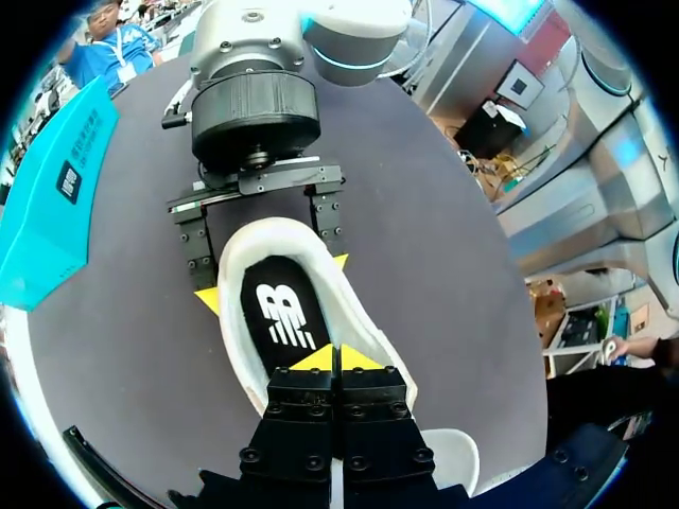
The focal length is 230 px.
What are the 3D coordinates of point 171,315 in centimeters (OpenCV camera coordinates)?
(-17.3, 5.8, 18.1)

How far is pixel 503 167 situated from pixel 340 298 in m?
2.410

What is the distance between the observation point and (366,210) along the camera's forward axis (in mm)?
264

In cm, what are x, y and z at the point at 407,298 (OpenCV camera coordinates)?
(7.9, 4.4, 24.3)

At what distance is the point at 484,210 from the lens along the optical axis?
320mm

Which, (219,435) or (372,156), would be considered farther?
(372,156)

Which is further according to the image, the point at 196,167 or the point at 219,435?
the point at 196,167

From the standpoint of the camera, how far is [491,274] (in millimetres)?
284

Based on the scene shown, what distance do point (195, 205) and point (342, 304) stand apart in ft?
0.391

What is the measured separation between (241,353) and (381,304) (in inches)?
6.32

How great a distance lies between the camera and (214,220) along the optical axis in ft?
0.728

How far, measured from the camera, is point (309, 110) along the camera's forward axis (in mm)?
86

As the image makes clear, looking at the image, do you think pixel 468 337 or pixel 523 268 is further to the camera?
pixel 523 268

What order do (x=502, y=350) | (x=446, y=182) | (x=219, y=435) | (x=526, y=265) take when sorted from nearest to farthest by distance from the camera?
(x=219, y=435)
(x=502, y=350)
(x=446, y=182)
(x=526, y=265)

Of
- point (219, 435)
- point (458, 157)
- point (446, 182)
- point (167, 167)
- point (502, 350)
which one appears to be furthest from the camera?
point (458, 157)

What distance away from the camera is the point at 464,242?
287 millimetres

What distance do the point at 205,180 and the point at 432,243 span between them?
26.0 cm

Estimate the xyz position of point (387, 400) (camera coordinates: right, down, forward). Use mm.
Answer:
(19, 53, 71)

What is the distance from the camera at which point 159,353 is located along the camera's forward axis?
0.542 feet

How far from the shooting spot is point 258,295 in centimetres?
16.2

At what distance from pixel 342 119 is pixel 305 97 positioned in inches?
10.74

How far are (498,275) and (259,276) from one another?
0.335m

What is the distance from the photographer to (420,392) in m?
0.212
